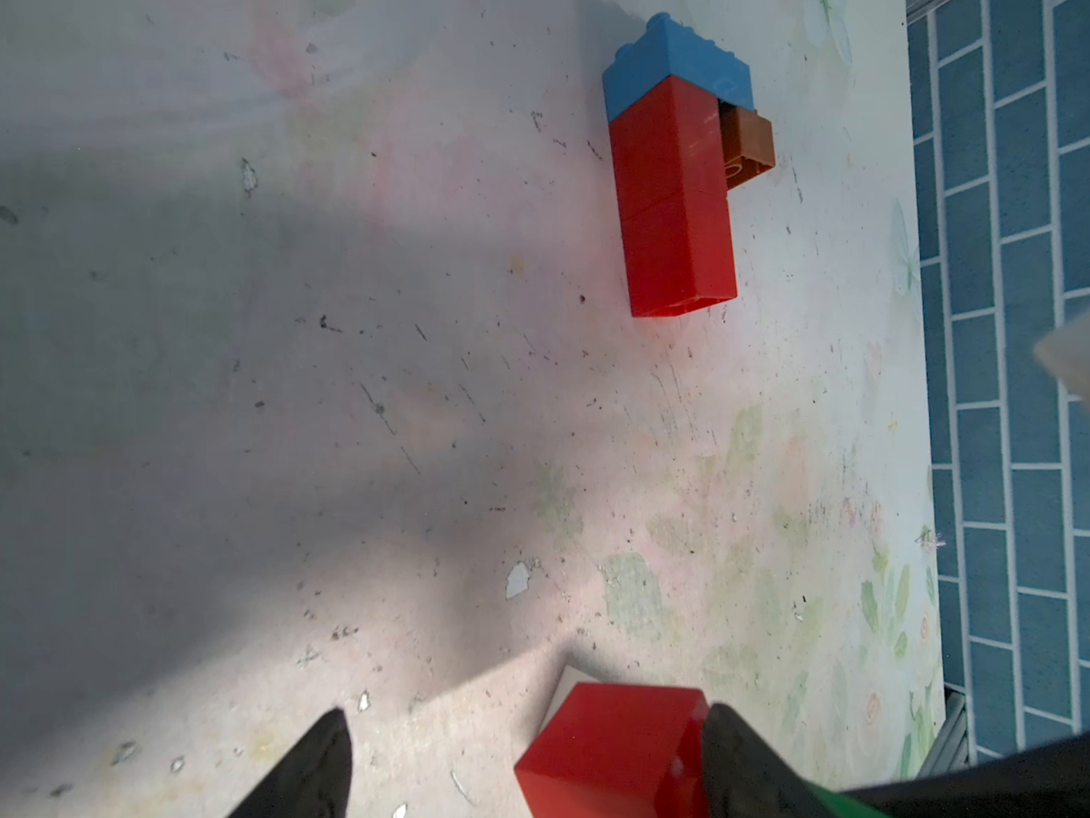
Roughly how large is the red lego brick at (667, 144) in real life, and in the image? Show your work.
Actual size ≈ 4.3 cm
Opposite edges: (612, 152), (721, 137)
Size in pixels = sqrt((721 - 612)^2 + (152 - 137)^2) = 110 px
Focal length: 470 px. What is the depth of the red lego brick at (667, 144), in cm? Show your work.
Distance from the camera = focal length * actual size / size in pixels = 470 * 4.3 / 110 = 18.4 cm
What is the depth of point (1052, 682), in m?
0.489
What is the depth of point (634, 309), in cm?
20.0
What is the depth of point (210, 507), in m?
0.110
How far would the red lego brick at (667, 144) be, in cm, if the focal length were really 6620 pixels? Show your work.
Distance from the camera = focal length * actual size / size in pixels = 6620 * 4.3 / 110 = 258.8 cm
